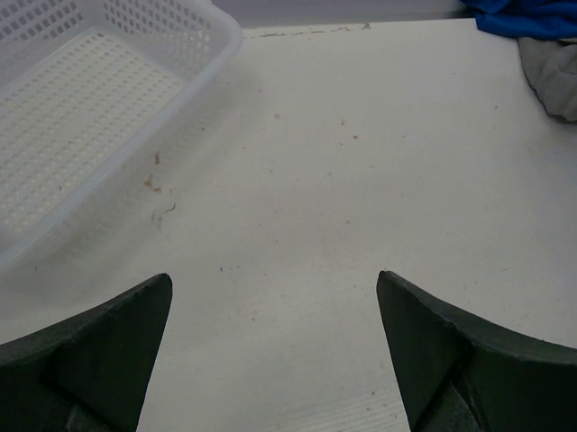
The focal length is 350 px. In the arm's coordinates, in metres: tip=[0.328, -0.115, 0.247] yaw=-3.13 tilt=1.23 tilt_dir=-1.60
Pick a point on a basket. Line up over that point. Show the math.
Basket: pixel (103, 76)
Spot straight below the gripper: (252, 327)
Error right in the image ≈ -0.203 m
Error up in the image ≈ 0.300 m
Image right, in the arm's axes = (cos(yaw), sin(yaw)) = (cos(-3.13), sin(-3.13)) = (-1.000, -0.012)
Image up, in the arm's axes = (-sin(yaw), cos(yaw)) = (0.012, -1.000)
Move = error right × image right + error up × image up = -0.203 × (-1.000, -0.012) + 0.300 × (0.012, -1.000) = (0.207, -0.298) m
Target = tip + move = (0.328, -0.115) + (0.207, -0.298) = (0.535, -0.413) m
Distance to move = √(0.207² + (-0.298)²) = 0.363 m
Already lined up (within 0.02 m)? 0.363 ≥ 0.02, so no
